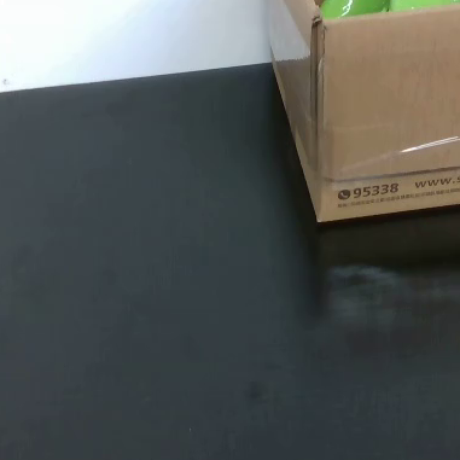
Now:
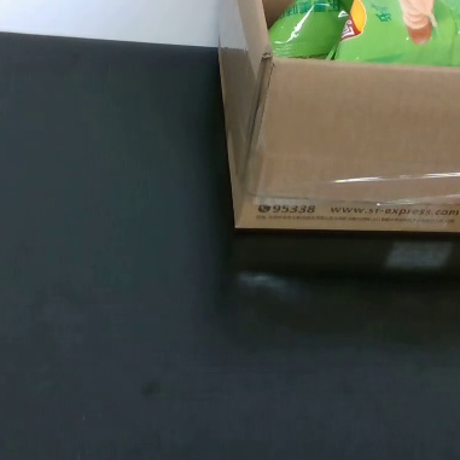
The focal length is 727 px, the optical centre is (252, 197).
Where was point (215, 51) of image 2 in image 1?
[270, 66]
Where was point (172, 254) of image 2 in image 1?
[255, 257]
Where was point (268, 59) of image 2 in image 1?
[319, 23]
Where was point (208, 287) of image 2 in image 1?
[298, 283]
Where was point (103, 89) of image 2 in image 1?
[163, 118]
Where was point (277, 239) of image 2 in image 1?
[363, 227]
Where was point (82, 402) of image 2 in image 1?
[185, 413]
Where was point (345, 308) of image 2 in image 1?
[451, 283]
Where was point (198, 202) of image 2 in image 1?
[274, 204]
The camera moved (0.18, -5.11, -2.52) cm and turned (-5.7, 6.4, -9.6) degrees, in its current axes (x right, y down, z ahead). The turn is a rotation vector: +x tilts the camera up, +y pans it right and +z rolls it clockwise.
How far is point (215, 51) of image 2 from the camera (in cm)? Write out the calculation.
In image 1: (270, 66)
Lens distortion: small
Corrected for the turn = (270, 66) rotated by (5.7, -6.4, 9.6) degrees = (217, -12)
Parallax in y = -12 − 51 = -63 px
Pixels from centre = -12 − 197 = -209 px
Depth = (focal length × move down − pixels from centre × move ahead) ÷ parallax = (727 × (-5.11) − (-209) × (-2.52)) ÷ (-63) = (-3714.97 − 526.68) ÷ (-63) = -4241.65 ÷ (-63) = 67.3 cm
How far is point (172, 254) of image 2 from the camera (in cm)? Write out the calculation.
In image 1: (255, 257)
Lens distortion: small
Corrected for the turn = (255, 257) rotated by (5.7, -6.4, 9.6) degrees = (170, 178)
Parallax in y = 178 − 254 = -76 px
Pixels from centre = 178 − 197 = -19 px
Depth = (focal length × move down − pixels from centre × move ahead) ÷ parallax = (727 × (-5.11) − (-19) × (-2.52)) ÷ (-76) = (-3714.97 − 47.88) ÷ (-76) = -3762.85 ÷ (-76) = 49.5 cm
